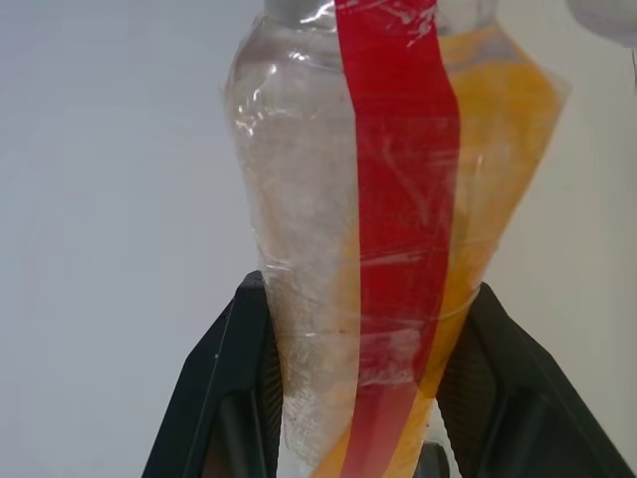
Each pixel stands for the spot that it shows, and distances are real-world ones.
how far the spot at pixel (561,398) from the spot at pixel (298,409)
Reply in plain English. The spot at pixel (561,398) and the spot at pixel (298,409) are 4.9 cm apart.
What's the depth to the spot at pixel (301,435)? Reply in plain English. From the viewpoint of this photo, the spot at pixel (301,435) is 8.6 cm away.
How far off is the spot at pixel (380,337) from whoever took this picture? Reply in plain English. Relative to the camera, the spot at pixel (380,337) sits at a depth of 6.6 cm.
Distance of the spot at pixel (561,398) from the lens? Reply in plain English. The estimated depth of the spot at pixel (561,398) from the camera is 6.3 cm.
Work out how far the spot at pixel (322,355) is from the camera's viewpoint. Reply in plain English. The spot at pixel (322,355) lies at roughly 7.1 cm from the camera.
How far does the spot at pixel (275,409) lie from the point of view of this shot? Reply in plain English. Along the camera's viewing axis, the spot at pixel (275,409) is 7.3 cm out.
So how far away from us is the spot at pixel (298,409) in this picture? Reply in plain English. In this image, the depth of the spot at pixel (298,409) is roughly 8.2 cm.
